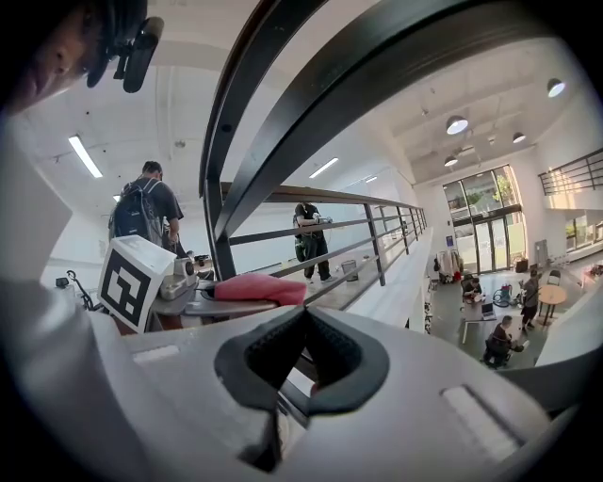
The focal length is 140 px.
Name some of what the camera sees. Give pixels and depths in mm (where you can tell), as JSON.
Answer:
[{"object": "handrail", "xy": [377, 89]}, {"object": "cloth", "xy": [259, 288], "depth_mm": 155}, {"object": "person", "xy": [311, 240]}]

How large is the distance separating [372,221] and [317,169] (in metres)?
3.37

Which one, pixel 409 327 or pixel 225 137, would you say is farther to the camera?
pixel 409 327

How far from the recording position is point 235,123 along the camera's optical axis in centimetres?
20.3

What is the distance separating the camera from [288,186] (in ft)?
2.26

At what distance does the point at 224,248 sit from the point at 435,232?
7296 mm

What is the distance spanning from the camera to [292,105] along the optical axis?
0.06 meters

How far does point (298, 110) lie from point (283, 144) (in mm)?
23

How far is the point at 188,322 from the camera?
0.10 meters

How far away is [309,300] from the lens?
67.2cm

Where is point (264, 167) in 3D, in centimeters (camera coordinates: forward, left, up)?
(9.9, 3.2, 5.3)

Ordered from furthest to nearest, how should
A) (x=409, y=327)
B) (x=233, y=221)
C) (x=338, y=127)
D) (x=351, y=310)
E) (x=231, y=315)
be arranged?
1. (x=409, y=327)
2. (x=351, y=310)
3. (x=233, y=221)
4. (x=231, y=315)
5. (x=338, y=127)

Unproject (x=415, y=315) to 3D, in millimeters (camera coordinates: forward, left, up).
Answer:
(1845, -1803, -1297)

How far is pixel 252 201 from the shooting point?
0.16 metres

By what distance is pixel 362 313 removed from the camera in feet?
3.00

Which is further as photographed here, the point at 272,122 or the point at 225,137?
the point at 225,137

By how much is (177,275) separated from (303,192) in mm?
690

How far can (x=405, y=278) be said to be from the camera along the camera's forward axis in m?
1.27
